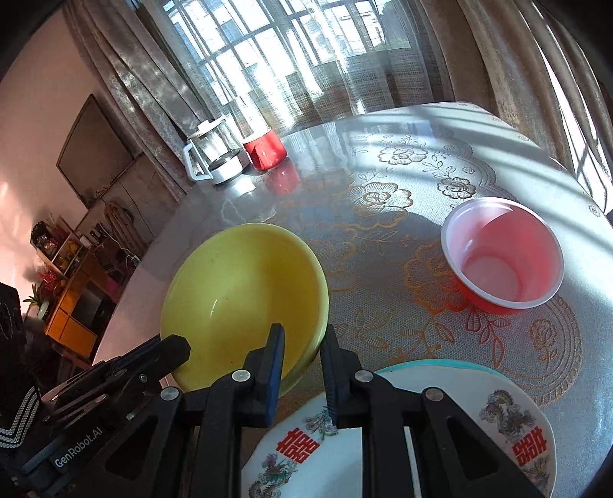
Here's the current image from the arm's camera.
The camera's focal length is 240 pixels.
Along the viewing direction, how far away is the red plastic bowl at 502,253?
=> 16.8 cm
Along the viewing direction, how far away is the yellow bowl at 238,291?
=> 16.9 cm
Along the viewing direction, how far away is the teal plate at 422,363?
=> 11.4 cm
Along the viewing direction, how far away is the point at 268,420?
=> 6.5 cm
Along the viewing direction, how far away is the red mug at 266,149?
=> 48.3 cm
Along the viewing direction, how far away is the point at 165,291?
=> 37.0 cm
